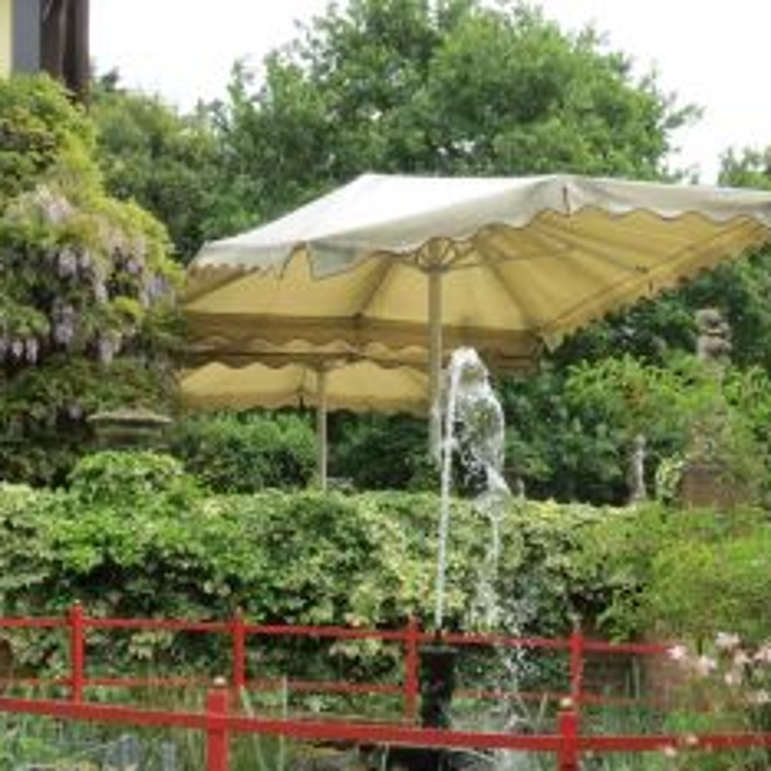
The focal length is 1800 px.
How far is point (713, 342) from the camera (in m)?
10.375
